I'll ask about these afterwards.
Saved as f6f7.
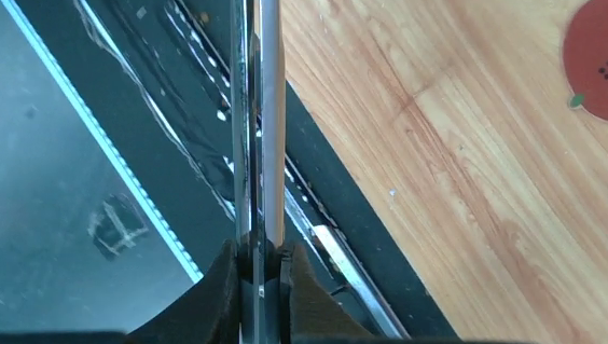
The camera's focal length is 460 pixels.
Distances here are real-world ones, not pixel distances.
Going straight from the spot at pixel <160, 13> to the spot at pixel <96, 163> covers 0.14 m.
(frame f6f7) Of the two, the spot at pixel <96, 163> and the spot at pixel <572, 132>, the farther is the spot at pixel <96, 163>.
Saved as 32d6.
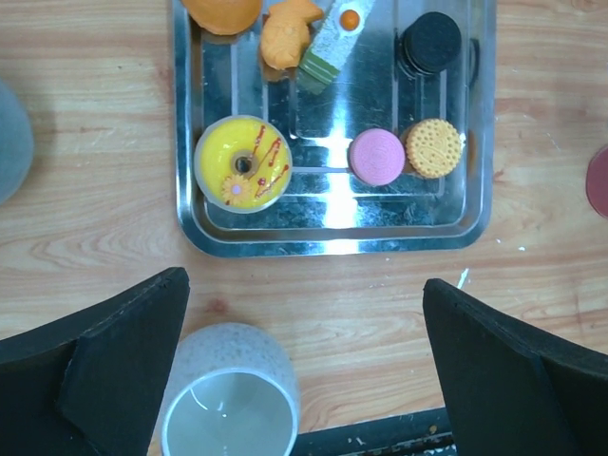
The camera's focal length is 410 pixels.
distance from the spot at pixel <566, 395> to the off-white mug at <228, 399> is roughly 0.29 m
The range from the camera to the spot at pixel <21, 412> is 0.06 m.
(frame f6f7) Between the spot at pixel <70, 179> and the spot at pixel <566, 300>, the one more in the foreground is the spot at pixel <566, 300>.
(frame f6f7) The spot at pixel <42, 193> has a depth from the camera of 0.42 m.
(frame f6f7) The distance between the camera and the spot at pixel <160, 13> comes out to 0.37 m.
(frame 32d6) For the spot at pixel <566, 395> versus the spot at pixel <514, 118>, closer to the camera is the spot at pixel <566, 395>.
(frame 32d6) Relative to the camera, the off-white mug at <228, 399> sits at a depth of 0.32 m.
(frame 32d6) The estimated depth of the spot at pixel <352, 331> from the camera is 0.34 m.
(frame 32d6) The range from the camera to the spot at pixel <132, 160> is 0.30 m.
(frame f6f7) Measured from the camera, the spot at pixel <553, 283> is 0.34 m away.
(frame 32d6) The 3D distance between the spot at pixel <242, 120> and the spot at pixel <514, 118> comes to 0.25 m.
